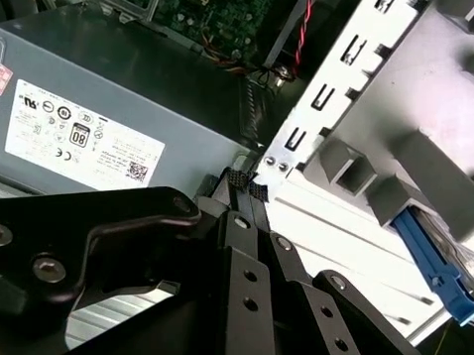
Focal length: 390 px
Q: Please tell me how long the white label located at (54, 133) is.
A: roughly 7.7 centimetres
